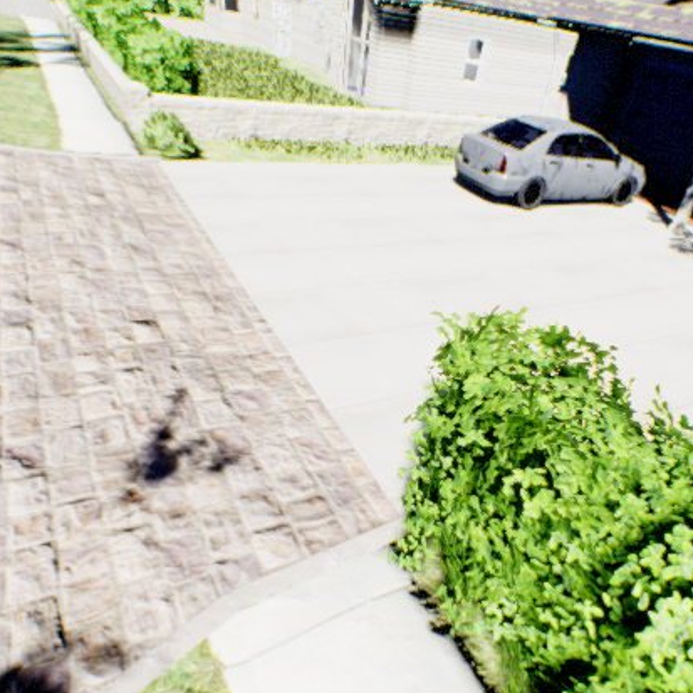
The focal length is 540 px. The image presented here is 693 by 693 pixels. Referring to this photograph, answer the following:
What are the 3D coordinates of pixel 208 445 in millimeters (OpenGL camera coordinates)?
(-1154, -869, -4663)

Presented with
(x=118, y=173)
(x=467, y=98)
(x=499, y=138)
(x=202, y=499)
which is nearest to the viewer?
(x=202, y=499)

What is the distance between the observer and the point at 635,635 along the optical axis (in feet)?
6.14

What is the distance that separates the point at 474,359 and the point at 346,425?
2.37m

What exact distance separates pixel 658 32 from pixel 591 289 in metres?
6.95

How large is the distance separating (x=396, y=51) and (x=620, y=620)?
21365 millimetres

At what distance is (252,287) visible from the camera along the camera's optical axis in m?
7.35

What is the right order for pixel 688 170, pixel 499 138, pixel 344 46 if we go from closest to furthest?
pixel 499 138 < pixel 688 170 < pixel 344 46

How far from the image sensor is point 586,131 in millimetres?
11905

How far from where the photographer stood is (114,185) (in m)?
10.00

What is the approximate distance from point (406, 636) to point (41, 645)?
7.04ft

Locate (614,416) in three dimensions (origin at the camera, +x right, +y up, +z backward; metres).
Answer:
(1.41, -0.37, -2.66)

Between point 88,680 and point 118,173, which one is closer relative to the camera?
point 88,680

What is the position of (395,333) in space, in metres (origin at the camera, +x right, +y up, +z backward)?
(0.63, 0.14, -6.70)

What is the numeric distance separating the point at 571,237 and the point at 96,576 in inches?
400

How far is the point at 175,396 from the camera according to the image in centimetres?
518

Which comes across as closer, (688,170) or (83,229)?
(83,229)

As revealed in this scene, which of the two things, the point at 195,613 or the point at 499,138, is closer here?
the point at 195,613

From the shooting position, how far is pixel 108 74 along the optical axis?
15396 millimetres

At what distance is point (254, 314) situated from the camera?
6761mm

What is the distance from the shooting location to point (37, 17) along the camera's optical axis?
93.9ft

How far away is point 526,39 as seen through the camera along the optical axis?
2135 centimetres

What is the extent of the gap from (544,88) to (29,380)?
23462mm
